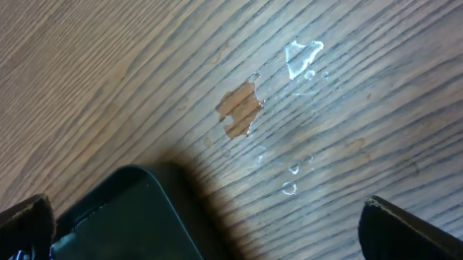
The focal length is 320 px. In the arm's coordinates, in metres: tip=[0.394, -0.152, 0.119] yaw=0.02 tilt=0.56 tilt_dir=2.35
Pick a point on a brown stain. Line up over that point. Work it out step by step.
Brown stain: at (239, 108)
Spot straight below the gripper: (281, 142)
Error right in the picture: about -0.029 m
Error up in the picture: about 0.022 m
Picture right, in the arm's axes = (cos(yaw), sin(yaw)) = (cos(0.02), sin(0.02)) = (1.000, 0.020)
Picture up, in the arm's axes = (-sin(yaw), cos(yaw)) = (-0.020, 1.000)
Move = error right * picture right + error up * picture up = -0.029 * (1.000, 0.020) + 0.022 * (-0.020, 1.000) = (-0.029, 0.021) m
Target = tip + move = (0.394, -0.152) + (-0.029, 0.021) = (0.365, -0.131) m
Distance to move = sqrt((-0.029)^2 + 0.021^2) = 0.036 m
Lined up already (within 0.02 m)? 0.036 >= 0.02, so no
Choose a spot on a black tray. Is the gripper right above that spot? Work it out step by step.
Black tray: at (139, 225)
Spot straight below the gripper: (281, 142)
Error right in the picture: about -0.112 m
Error up in the picture: about -0.075 m
Picture right, in the arm's axes = (cos(yaw), sin(yaw)) = (cos(0.02), sin(0.02)) = (1.000, 0.020)
Picture up, in the arm's axes = (-sin(yaw), cos(yaw)) = (-0.020, 1.000)
Move = error right * picture right + error up * picture up = -0.112 * (1.000, 0.020) + (-0.075) * (-0.020, 1.000) = (-0.111, -0.077) m
Target = tip + move = (0.394, -0.152) + (-0.111, -0.077) = (0.283, -0.229) m
Distance to move = sqrt((-0.111)^2 + (-0.077)^2) = 0.135 m
Lined up (within 0.02 m)? 0.135 >= 0.02, so no
